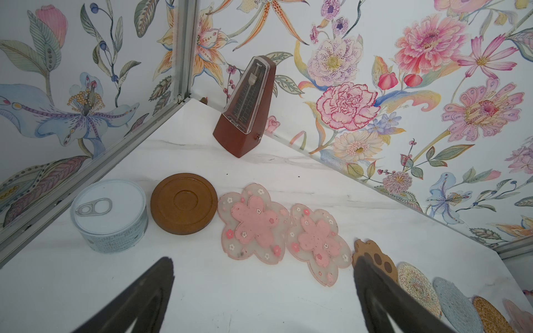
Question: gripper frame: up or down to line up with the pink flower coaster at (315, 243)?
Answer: down

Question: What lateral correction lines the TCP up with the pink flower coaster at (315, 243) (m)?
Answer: 0.110 to the right

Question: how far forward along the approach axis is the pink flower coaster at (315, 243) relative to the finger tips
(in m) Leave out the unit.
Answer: 0.211

